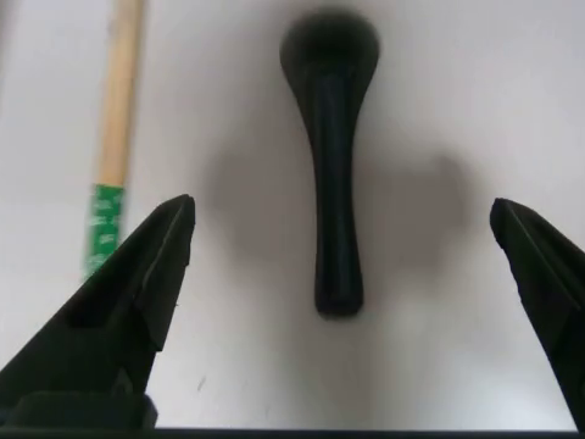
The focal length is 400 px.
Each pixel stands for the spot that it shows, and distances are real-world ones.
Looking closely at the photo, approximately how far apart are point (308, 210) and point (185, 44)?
106 mm

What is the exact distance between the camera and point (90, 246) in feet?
0.664

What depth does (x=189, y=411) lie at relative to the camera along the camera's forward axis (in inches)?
7.51

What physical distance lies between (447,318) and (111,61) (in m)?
0.213

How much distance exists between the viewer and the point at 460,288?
0.598 ft

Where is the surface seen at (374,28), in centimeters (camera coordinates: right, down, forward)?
(4.0, -9.2, 18.8)

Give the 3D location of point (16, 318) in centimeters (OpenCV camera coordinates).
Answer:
(-13.6, 4.9, 20.4)

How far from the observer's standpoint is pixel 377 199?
0.190m

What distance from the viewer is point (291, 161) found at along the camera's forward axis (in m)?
0.198

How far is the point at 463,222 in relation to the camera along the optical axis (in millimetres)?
184

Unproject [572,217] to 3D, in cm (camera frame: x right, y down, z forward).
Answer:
(13.0, -0.1, 17.5)

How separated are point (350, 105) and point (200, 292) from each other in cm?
11.4

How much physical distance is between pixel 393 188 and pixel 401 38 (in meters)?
0.072

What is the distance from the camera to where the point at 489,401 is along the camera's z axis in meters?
0.175

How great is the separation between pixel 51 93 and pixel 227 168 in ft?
0.331

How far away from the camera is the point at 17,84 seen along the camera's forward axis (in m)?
0.213

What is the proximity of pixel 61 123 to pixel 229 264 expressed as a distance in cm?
11.4

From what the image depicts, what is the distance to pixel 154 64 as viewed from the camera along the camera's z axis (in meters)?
0.210
